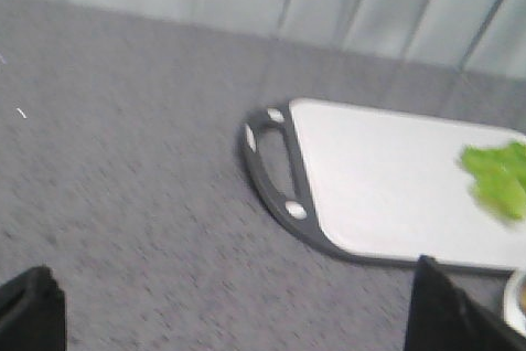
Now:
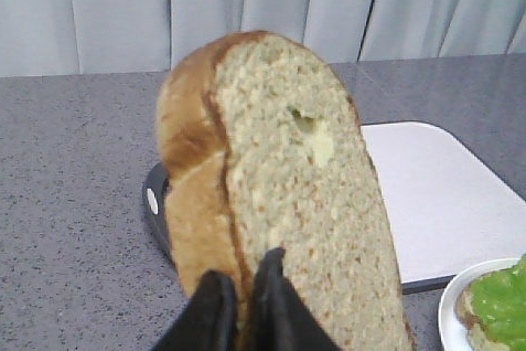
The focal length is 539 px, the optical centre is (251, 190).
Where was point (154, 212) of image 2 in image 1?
[250, 146]
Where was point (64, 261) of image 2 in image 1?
[158, 170]
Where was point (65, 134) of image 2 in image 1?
[173, 69]
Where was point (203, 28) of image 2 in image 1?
[319, 2]
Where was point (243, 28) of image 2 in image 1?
[359, 9]
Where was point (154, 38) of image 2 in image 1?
[270, 3]
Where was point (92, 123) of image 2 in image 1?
[198, 65]
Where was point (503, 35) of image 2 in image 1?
out of view
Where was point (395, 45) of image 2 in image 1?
[504, 61]
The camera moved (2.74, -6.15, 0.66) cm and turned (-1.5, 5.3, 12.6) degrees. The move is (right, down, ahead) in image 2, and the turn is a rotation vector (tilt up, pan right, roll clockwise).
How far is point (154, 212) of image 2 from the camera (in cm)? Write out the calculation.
Same point in image 1: (250, 146)
Lens distortion: small
With the camera's turn undone = (250, 146) rotated by (1.5, -5.3, -12.6) degrees = (189, 138)
Shift in y = 138 − 212 = -74 px
Pixels from centre = 138 − 190 = -52 px
Depth = (focal length × move down − pixels from centre × move ahead) ÷ shift = (539 × (-6.15) − (-52) × 0.66) ÷ (-74) = (-3314.85 − (-34.32)) ÷ (-74) = -3280.53 ÷ (-74) = 44.3 cm
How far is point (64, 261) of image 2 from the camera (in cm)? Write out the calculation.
Same point in image 1: (158, 170)
Lens distortion: small
With the camera's turn undone = (158, 170) rotated by (1.5, -5.3, -12.6) degrees = (102, 182)
Shift in y = 182 − 261 = -79 px
Pixels from centre = 182 − 190 = -8 px
Depth = (focal length × move down − pixels from centre × move ahead) ÷ shift = (539 × (-6.15) − (-8) × 0.66) ÷ (-79) = (-3314.85 − (-5.28)) ÷ (-79) = -3309.57 ÷ (-79) = 41.9 cm
